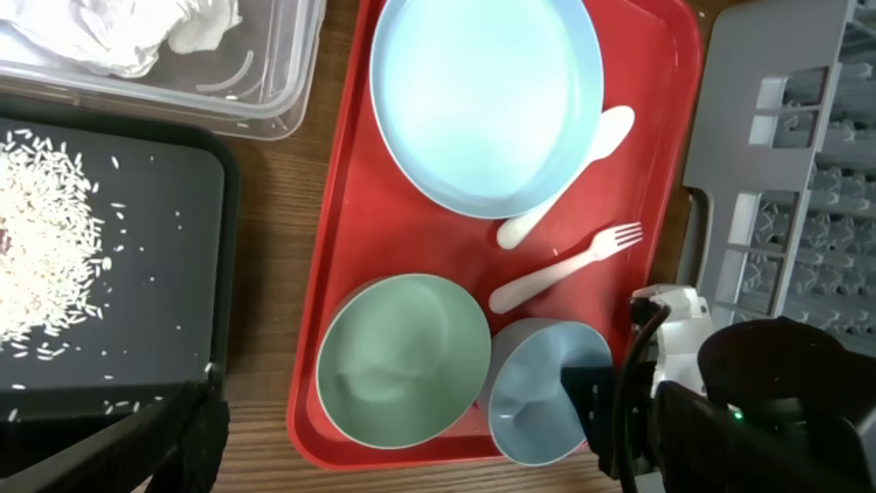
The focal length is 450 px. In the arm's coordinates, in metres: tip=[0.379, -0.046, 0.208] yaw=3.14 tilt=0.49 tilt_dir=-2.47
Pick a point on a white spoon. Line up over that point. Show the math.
White spoon: pixel (619, 117)
Where the gripper would land: (310, 249)
Gap right in the image: about 0.243 m
Gap up in the image: about 0.097 m
Image right, in the arm's axes = (cos(yaw), sin(yaw)) = (cos(3.14), sin(3.14)) = (-1.000, 0.002)
Image up, in the arm's axes = (-sin(yaw), cos(yaw)) = (-0.002, -1.000)
Move = gap right * image right + gap up * image up = 0.243 * (-1.000, 0.002) + 0.097 * (-0.002, -1.000) = (-0.243, -0.097) m
Goal = tip + move = (0.379, -0.046) + (-0.243, -0.097) = (0.136, -0.143) m
Distance to move = sqrt((-0.243)^2 + (-0.097)^2) = 0.262 m
Lined up before the move (within 0.02 m)? 0.262 >= 0.02, so no
